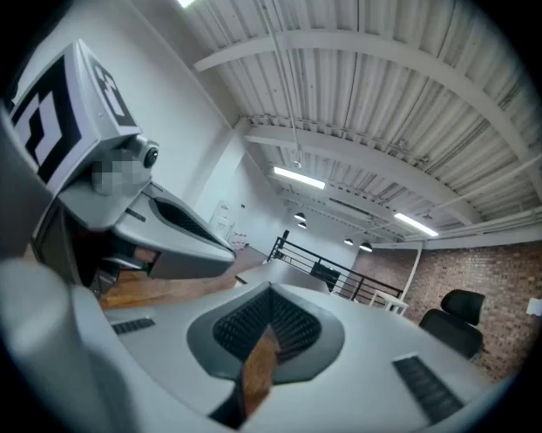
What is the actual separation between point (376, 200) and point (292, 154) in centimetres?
269.1

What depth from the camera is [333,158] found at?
2.003 meters

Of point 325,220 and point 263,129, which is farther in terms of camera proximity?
point 325,220

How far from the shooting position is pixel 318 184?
2.661 metres

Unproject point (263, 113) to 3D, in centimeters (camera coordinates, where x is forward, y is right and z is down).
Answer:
(211.9, -14.0, -196.6)

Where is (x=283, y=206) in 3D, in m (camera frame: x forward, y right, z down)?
(6.524, 0.633, -0.525)

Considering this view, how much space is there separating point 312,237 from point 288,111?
5.914 metres

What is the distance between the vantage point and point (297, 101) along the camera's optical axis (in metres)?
1.574

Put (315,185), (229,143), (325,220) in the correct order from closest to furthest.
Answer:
(229,143), (315,185), (325,220)

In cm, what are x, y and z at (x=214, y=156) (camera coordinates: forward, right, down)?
(232.4, -110.4, -118.1)

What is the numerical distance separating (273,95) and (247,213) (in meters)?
3.398

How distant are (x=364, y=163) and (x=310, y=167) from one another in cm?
168.8

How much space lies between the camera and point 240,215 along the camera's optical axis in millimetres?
4067

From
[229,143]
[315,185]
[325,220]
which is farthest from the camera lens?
[325,220]

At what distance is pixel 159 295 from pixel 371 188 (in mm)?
4383

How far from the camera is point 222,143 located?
2.350 m

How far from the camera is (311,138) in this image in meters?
2.033

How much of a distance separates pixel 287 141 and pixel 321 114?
727 millimetres

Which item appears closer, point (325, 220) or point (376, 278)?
point (376, 278)

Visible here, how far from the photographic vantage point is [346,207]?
12.438 feet

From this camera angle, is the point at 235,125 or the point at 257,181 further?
the point at 257,181

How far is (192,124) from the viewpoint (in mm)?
1728

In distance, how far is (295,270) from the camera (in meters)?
1.750
